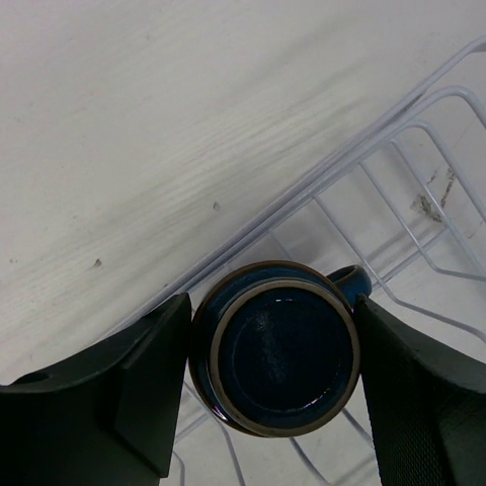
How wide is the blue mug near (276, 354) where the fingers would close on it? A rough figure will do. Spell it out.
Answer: six centimetres
